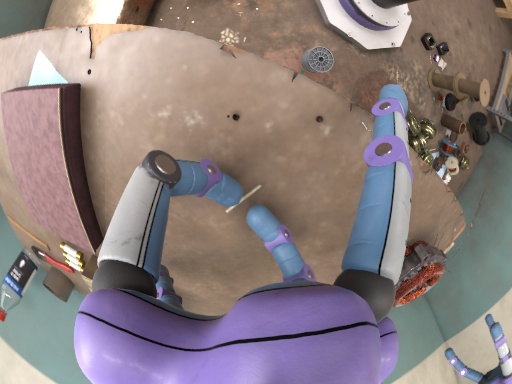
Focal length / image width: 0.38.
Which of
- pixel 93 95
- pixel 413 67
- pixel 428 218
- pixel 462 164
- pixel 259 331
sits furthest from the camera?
pixel 462 164

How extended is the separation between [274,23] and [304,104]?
2.536 ft

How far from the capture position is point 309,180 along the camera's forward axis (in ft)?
0.530

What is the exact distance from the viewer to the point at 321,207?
179mm

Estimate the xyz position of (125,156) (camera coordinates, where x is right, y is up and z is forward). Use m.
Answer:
(-0.115, 0.031, 0.142)

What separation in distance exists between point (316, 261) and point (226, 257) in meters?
0.114

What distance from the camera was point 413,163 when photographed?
15.2cm

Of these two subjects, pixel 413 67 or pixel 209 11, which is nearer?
pixel 209 11

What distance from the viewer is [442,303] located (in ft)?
2.975

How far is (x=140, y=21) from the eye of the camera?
1.579ft

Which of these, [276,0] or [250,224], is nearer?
[250,224]

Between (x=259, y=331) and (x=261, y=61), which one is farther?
(x=261, y=61)

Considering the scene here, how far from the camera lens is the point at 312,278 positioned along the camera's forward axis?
0.478ft

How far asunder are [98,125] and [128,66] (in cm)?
6.0

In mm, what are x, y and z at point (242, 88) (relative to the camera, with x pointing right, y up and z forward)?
(-9, 71, 119)

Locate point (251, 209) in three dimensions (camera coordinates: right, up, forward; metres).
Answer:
(-0.004, -0.015, 0.160)

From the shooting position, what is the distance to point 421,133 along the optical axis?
75.2cm

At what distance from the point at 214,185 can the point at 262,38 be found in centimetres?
79.3

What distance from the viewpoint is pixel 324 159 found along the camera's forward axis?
0.494 ft

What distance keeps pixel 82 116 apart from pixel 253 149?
0.163 meters

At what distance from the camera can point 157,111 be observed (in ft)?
0.405

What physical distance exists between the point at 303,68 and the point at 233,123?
76.4cm

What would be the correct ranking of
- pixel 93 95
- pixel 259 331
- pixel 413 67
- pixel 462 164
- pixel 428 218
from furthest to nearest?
1. pixel 462 164
2. pixel 413 67
3. pixel 428 218
4. pixel 93 95
5. pixel 259 331
